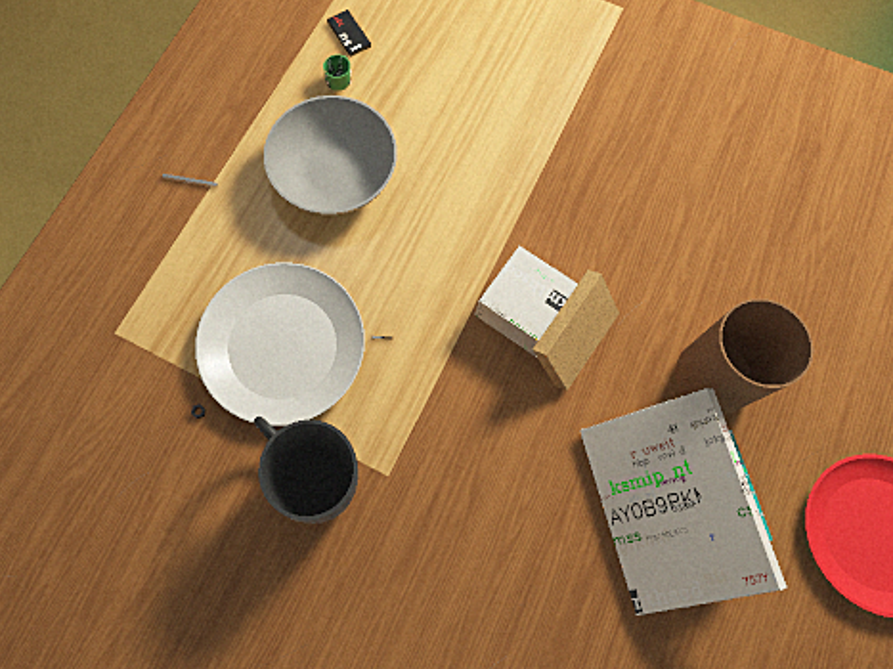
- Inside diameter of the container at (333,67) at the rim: 30 mm
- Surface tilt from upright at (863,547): 90°
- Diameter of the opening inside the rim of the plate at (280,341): 175 mm
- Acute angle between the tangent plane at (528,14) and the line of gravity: 90°
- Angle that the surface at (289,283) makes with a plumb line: 62°
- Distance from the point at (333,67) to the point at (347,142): 104 mm
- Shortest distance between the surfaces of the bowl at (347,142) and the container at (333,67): 38 mm
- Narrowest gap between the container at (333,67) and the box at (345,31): 20 mm
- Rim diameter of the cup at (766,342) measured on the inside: 80 mm
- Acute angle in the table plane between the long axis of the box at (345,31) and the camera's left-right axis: 59°
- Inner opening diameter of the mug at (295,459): 81 mm
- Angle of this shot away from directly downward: 17°
